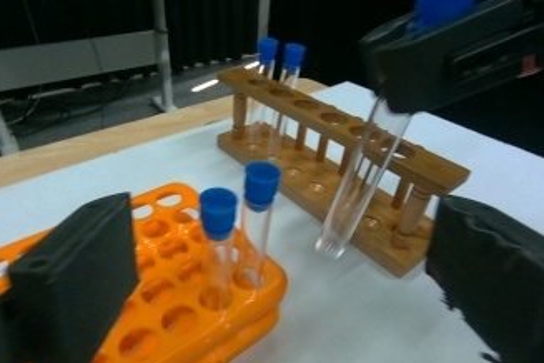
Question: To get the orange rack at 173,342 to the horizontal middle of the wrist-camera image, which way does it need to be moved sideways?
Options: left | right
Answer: right

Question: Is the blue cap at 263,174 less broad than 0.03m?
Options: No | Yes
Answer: Yes

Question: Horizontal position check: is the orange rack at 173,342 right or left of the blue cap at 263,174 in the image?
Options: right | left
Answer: left

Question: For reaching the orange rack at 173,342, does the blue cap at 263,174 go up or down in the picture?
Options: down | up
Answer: down

